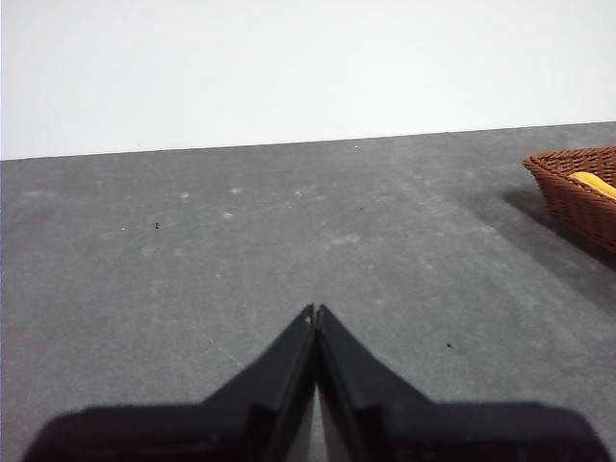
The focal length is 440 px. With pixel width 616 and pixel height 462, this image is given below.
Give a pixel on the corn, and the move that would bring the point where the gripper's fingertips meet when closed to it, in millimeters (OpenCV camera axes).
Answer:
[594, 181], offset (293, -80, 330)

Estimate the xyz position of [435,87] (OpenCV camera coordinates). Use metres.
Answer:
(0.215, -0.260, 0.787)

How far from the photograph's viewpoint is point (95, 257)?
0.419 m

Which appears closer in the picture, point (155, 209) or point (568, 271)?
point (568, 271)

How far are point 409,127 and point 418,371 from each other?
1.955 feet

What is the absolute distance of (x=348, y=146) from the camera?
0.745 meters

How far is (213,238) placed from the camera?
1.496 ft

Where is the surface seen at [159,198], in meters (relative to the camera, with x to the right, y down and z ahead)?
(-0.193, -0.041, 0.542)

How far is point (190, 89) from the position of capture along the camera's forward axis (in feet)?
2.242

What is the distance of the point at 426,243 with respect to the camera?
453mm

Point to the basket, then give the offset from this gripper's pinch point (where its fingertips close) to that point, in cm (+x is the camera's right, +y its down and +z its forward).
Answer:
(577, 192), offset (25.6, -6.6, 29.6)

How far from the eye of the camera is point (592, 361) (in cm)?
30.7

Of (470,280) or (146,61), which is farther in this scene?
(146,61)

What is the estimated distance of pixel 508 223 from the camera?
496 mm

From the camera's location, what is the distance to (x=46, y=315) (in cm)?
34.2

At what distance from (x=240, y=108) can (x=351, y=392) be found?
2.252 feet

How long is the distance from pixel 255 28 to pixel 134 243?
405 millimetres

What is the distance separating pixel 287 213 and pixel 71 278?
0.751 ft

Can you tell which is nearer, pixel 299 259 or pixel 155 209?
pixel 299 259
